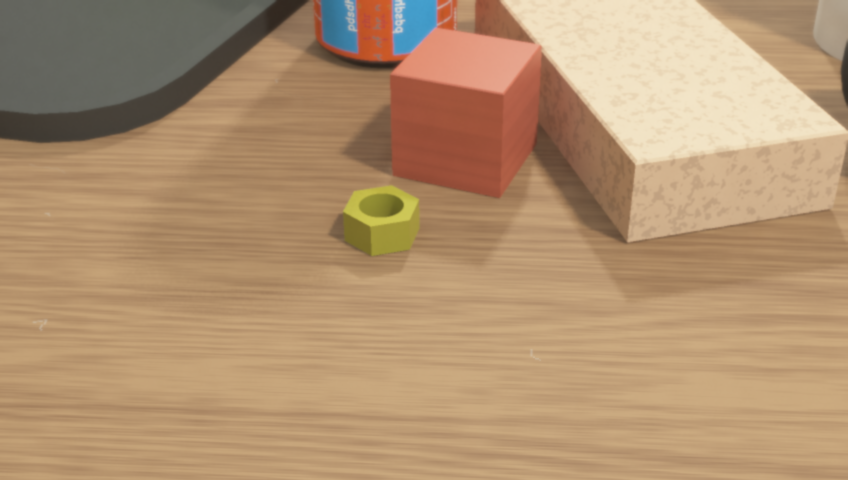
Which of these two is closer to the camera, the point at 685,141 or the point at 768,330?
the point at 768,330

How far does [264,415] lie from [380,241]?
0.070m

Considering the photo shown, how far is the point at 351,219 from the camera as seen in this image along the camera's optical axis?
334mm

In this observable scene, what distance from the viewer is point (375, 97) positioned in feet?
1.361

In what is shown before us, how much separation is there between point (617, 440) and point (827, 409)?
5.2cm

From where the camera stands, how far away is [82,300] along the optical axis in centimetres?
31.9

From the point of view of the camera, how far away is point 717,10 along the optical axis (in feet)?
1.557

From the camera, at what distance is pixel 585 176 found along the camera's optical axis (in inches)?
14.28

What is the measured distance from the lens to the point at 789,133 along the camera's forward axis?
0.337m

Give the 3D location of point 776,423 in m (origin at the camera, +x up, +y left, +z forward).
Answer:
(-0.043, -0.082, 0.278)

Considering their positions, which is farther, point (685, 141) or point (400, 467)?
point (685, 141)

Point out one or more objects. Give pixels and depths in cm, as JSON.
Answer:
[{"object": "nut", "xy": [381, 220], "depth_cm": 33.1}]

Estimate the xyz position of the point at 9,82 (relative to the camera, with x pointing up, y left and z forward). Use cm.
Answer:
(5.5, 14.5, 41.9)

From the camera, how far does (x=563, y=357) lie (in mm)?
298

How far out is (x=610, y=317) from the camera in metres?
0.311

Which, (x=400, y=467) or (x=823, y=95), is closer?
(x=400, y=467)

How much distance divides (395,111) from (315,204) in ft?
0.120

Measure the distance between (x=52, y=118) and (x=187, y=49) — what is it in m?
0.072
